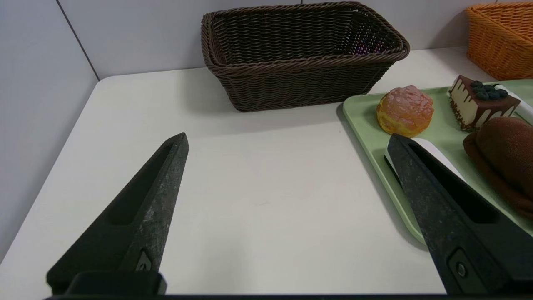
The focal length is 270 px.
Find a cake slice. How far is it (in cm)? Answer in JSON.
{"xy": [481, 102], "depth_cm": 36.8}
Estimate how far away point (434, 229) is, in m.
0.087
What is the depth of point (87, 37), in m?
0.473
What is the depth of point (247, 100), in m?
0.408
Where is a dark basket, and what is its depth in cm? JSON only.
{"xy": [256, 51], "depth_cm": 51.3}
